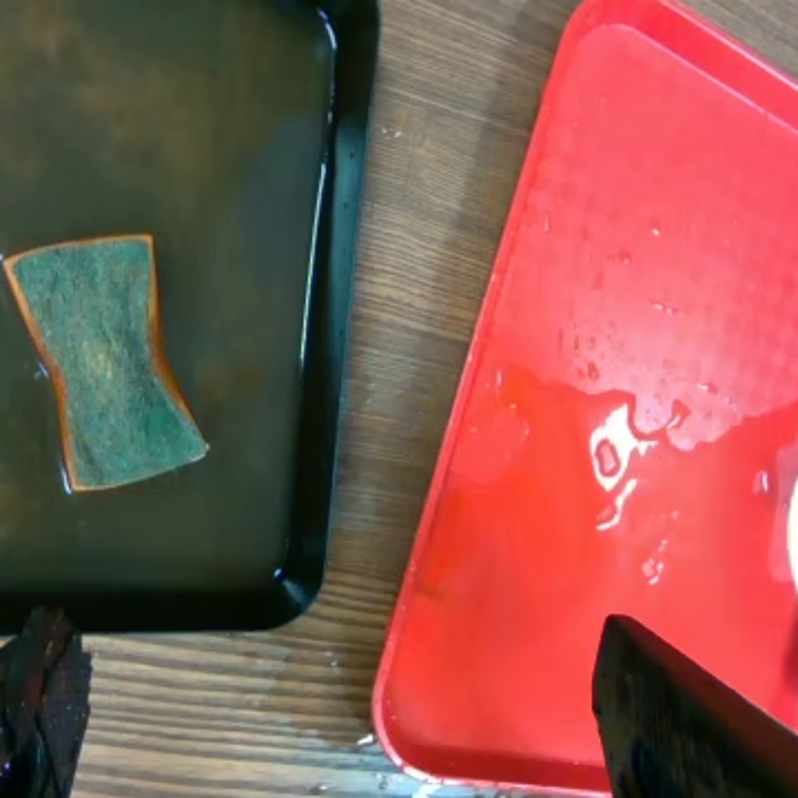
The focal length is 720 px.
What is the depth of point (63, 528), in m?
0.288
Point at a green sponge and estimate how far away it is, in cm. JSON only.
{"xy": [80, 280], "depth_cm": 25.8}
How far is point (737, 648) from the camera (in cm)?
42.8
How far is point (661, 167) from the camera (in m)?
0.380
